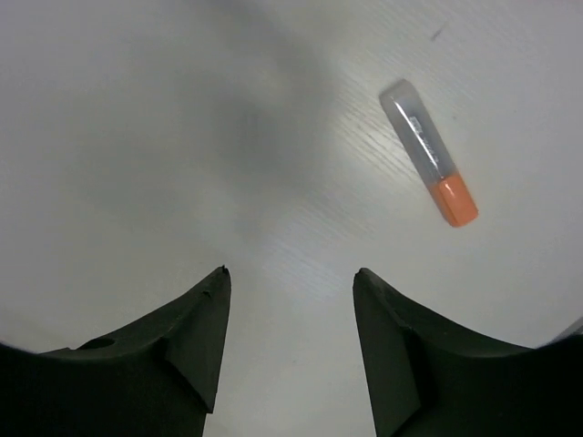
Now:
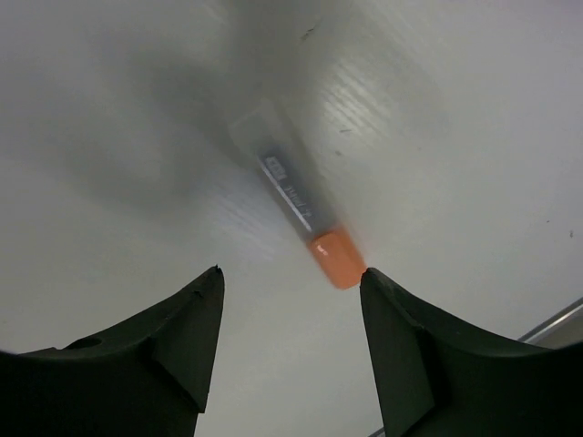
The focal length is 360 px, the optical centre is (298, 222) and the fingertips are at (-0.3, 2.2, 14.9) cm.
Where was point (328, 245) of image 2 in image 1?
[452, 183]
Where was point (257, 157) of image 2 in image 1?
[404, 117]
